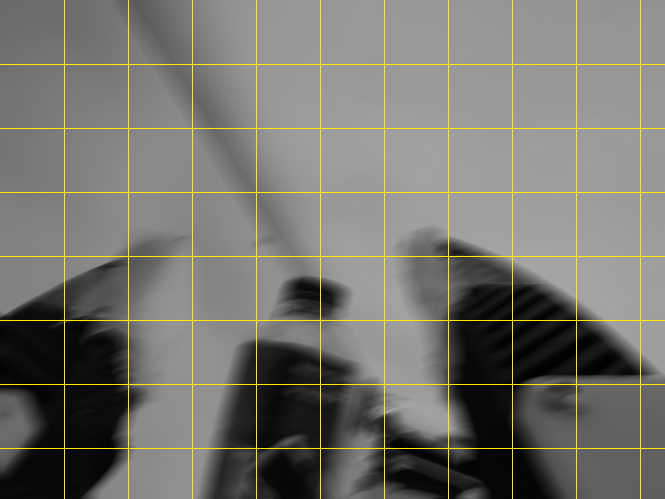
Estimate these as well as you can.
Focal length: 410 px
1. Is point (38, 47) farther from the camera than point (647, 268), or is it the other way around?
Point (647, 268).
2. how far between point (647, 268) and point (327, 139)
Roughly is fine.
Approx. 17 in.
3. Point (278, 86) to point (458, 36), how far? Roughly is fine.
Approx. 7 in.
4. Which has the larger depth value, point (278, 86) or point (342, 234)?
Point (342, 234).
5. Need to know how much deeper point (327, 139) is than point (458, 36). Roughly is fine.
Approx. 6 in.
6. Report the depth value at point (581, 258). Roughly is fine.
Approx. 21 in.
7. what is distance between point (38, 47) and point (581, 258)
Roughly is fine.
Approx. 24 in.
